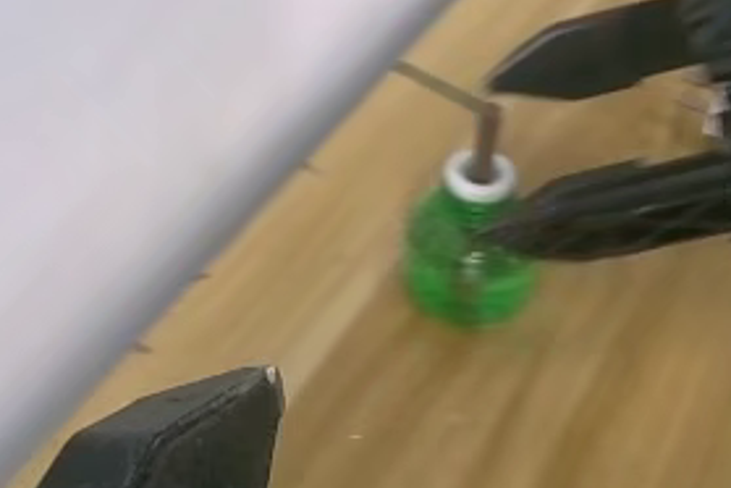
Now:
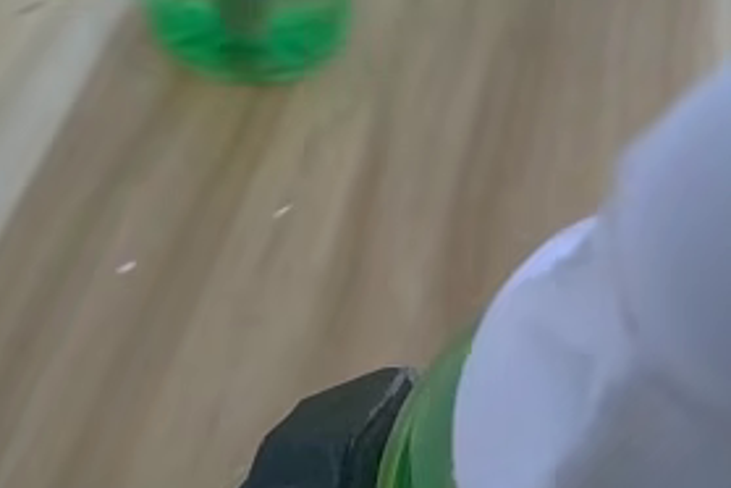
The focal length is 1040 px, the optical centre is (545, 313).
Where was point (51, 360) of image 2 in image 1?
[302, 486]
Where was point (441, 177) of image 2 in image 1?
[562, 409]
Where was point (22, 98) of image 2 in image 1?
[321, 320]
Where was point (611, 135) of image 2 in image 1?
[690, 397]
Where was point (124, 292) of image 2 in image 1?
[351, 453]
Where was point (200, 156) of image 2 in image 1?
[414, 373]
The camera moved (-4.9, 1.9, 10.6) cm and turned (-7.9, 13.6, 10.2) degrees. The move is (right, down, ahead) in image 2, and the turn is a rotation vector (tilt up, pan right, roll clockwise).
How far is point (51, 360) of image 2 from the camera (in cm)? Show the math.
In image 1: (302, 486)
Lens distortion: small
With the camera's turn undone = (302, 486) rotated by (7.9, -13.6, -10.2) degrees = (54, 415)
Shift in y = 415 - 360 = 55 px
Pixels from centre = 415 - 313 = 102 px
Depth = (focal length · move down - pixels from centre · move ahead) / shift = (1040 · 1.9 - 102 · 10.6) / 55 = (1976 - 1081.2) / 55 = 894.8 / 55 = 16.3 cm
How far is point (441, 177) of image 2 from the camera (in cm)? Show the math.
In image 1: (562, 409)
Lens distortion: small
With the camera's turn undone = (562, 409) rotated by (7.9, -13.6, -10.2) degrees = (317, 284)
Shift in x = 317 - 441 = -124 px
Pixels from centre = 317 - 545 = -228 px
Depth = (focal length · move right - pixels from centre · move ahead) / shift = (1040 · (-4.9) - (-228) · 10.6) / (-124) = (-5096 - (-2416.8)) / (-124) = -2679.2 / (-124) = 21.6 cm
